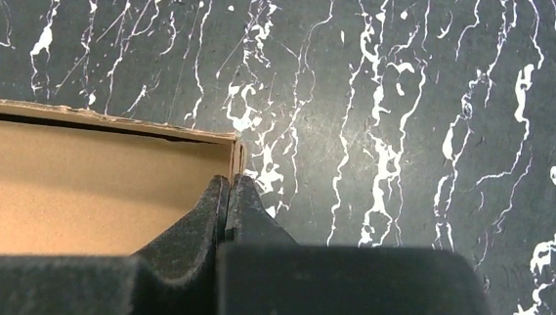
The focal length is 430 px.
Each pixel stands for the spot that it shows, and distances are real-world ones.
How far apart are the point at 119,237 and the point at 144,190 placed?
0.076ft

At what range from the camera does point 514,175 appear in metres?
0.39

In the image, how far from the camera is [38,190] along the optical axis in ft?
0.59

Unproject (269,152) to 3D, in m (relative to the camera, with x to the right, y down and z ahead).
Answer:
(-0.008, -0.005, 0.370)

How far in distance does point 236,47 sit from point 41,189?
0.23 meters

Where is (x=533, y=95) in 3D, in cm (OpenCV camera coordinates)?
(22.8, -5.6, 38.8)

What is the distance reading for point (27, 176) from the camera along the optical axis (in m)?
0.18

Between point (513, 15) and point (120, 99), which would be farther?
point (513, 15)

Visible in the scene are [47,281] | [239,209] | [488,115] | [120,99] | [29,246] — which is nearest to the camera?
[47,281]

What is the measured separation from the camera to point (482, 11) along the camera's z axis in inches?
15.22

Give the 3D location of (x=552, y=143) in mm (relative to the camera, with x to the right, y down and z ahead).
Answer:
(243, -13, 388)

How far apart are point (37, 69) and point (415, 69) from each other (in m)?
0.34

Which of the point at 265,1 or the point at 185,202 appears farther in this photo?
the point at 265,1

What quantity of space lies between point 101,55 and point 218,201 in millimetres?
301

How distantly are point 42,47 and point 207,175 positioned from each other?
0.27 meters

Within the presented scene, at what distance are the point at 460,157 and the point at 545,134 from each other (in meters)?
0.08

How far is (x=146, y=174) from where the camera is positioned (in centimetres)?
18.1

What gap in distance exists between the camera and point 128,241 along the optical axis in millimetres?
183

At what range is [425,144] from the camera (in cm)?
38.0

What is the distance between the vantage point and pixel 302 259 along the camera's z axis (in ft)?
0.11

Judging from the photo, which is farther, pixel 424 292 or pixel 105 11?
pixel 105 11

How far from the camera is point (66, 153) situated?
0.18 m

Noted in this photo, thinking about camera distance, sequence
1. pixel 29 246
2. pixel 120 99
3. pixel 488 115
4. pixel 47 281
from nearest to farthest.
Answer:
1. pixel 47 281
2. pixel 29 246
3. pixel 120 99
4. pixel 488 115
